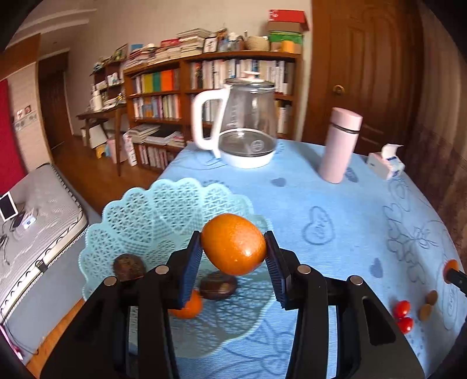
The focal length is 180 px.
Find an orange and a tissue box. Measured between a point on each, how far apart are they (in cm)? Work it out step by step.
Orange: pixel (232, 242), depth ≈ 10.0 cm
Tissue box: pixel (378, 163), depth ≈ 38.8 cm
Offset in the image plane ≈ 43.9 cm
Depth offset = 38.8 − 10.0 = 28.8 cm
Straight-line distance = √(offset in the image plane² + depth offset²) = √(43.9² + 28.8²) = 52.5 cm
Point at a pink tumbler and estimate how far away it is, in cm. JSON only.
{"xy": [346, 123], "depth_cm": 27.6}
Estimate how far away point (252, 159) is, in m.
0.37
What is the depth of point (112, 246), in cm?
17.6
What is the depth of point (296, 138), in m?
1.20
